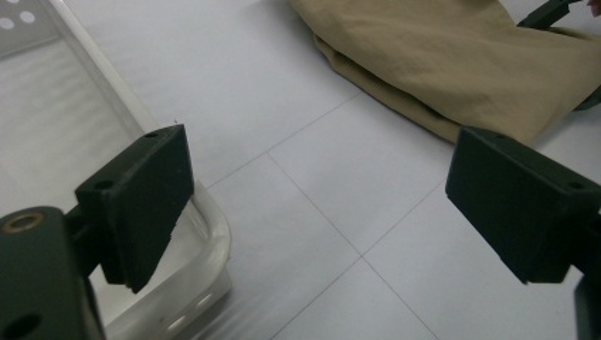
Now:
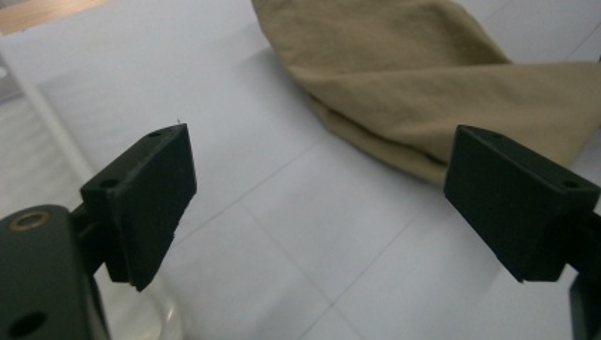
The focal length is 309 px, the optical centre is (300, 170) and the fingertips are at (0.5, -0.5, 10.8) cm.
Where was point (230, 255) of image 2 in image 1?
[258, 204]
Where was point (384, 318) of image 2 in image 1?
[414, 272]
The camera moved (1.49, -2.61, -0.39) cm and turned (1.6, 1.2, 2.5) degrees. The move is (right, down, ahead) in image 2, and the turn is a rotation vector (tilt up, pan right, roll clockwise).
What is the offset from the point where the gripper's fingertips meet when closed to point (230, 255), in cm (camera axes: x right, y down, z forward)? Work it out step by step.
Same point in image 1: (258, 204)
Lens distortion: small
Without the rotation = (258, 204) rotated by (-1.6, -1.2, -2.5) degrees = (253, 215)
Parallax in y = 215 - 255 = -40 px
Pixels from centre = 215 - 170 = 45 px
Depth = (focal length * move down - pixels from centre * move ahead) / parallax = (309 * (-2.61) - 45 * (-0.39)) / (-40) = (-806.49 - (-17.55)) / (-40) = -788.94 / (-40) = 19.7 cm
Right of the camera = (x - centre x) * depth / focal length = (230 - 300) * 19.7 / 309 = -4.5 cm
Down from the camera = (y - centre y) * depth / focal length = (255 - 170) * 19.7 / 309 = 5.4 cm
From the fingertips = (right, down, depth) - fingertips = (-4.5, 5.4, 19.7) - (0.5, -0.5, 10.8) = (-5.0, 5.9, 8.9) cm
Between the fingers? no
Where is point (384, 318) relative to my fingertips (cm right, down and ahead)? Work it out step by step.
Same point in image 1: (414, 272)
Lens distortion: small
Without the rotation = (414, 272) rotated by (-1.6, -1.2, -2.5) degrees = (412, 276)
Parallax in y = 276 - 318 = -42 px
Pixels from centre = 276 - 170 = 106 px
Depth = (focal length * move down - pixels from centre * move ahead) / parallax = (309 * (-2.61) - 106 * (-0.39)) / (-42) = (-806.49 - (-41.34)) / (-42) = -765.15 / (-42) = 18.2 cm
Right of the camera = (x - centre x) * depth / focal length = (384 - 300) * 18.2 / 309 = 4.9 cm
Down from the camera = (y - centre y) * depth / focal length = (318 - 170) * 18.2 / 309 = 8.7 cm
From the fingertips = (right, down, depth) - fingertips = (4.9, 8.7, 18.2) - (0.5, -0.5, 10.8) = (4.4, 9.2, 7.4) cm
Between the fingers? no
